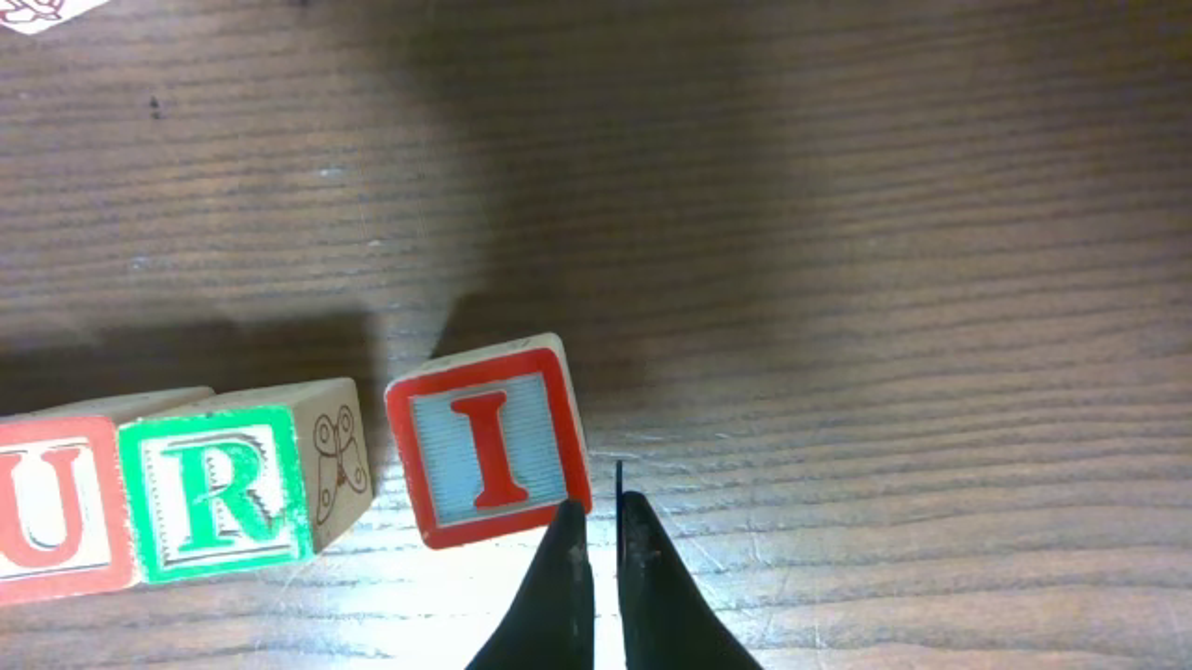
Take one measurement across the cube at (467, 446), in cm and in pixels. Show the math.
Physical size ≈ 3.0 cm
Edges: (403, 462), (579, 421)
Size in the image = sqrt((579 - 403)^2 + (462 - 421)^2) = 181 px
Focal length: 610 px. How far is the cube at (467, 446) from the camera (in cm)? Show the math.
Depth = focal length * physical size / size in the image = 610 * 3.0 / 181 = 10.1 cm
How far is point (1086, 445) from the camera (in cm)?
13.5
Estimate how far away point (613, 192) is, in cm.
12.9
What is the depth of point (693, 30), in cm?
12.7
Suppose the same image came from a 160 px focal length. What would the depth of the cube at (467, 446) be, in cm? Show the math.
Depth = focal length * physical size / size in the image = 160 * 3.0 / 181 = 2.7 cm
